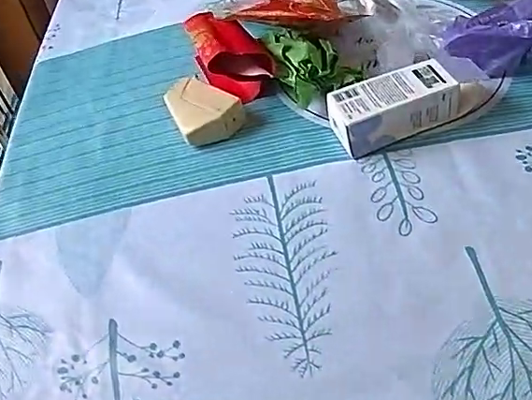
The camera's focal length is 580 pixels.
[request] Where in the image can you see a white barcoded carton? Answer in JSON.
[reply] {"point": [392, 105]}
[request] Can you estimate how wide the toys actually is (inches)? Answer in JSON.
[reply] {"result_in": null}
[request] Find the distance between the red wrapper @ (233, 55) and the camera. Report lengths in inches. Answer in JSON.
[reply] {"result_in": 16.5}
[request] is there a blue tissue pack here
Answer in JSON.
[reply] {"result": false}
